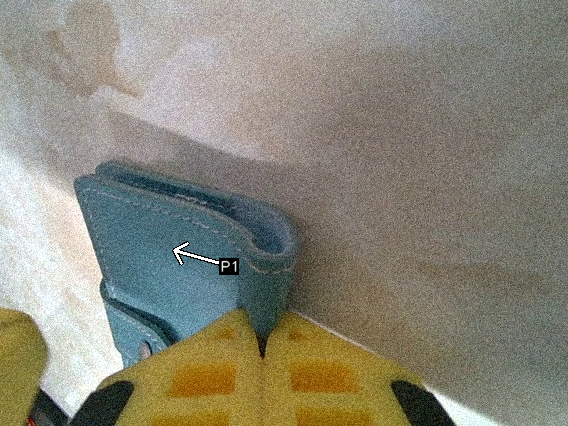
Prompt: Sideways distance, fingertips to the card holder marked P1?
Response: Something like 0.021 m left.

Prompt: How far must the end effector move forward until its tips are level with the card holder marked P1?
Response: Approximately 0.011 m.

